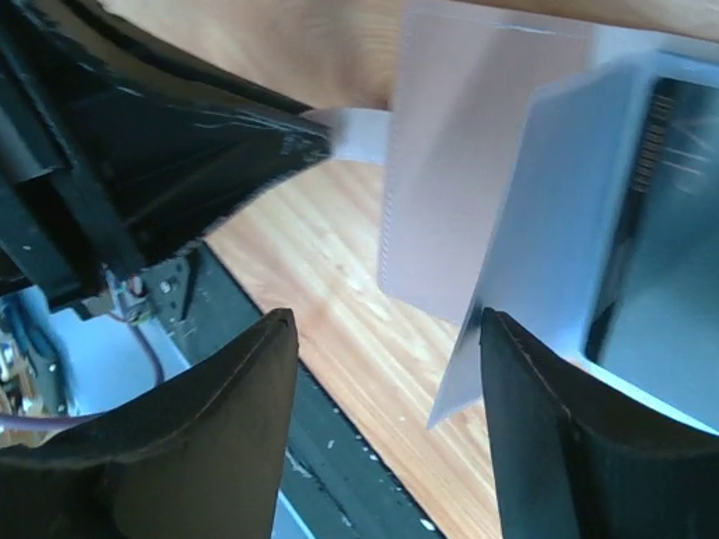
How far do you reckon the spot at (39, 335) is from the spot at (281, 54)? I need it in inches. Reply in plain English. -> Straight-line distance, the spot at (39, 335) to the spot at (281, 54): 26.6 in.
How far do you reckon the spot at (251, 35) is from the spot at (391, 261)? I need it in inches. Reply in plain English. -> Straight-line distance, the spot at (251, 35) to the spot at (391, 261): 4.9 in.
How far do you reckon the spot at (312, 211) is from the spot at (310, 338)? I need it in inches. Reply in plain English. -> Straight-line distance, the spot at (312, 211) to the spot at (310, 338): 3.0 in.
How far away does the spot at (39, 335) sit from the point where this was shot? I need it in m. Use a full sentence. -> Along the camera's viewing axis, the spot at (39, 335) is 0.788 m out.
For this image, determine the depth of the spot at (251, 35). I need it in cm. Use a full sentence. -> The distance from the camera to the spot at (251, 35) is 26.7 cm.
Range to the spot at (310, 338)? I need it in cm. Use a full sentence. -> Measured from the camera, the spot at (310, 338) is 32.2 cm away.
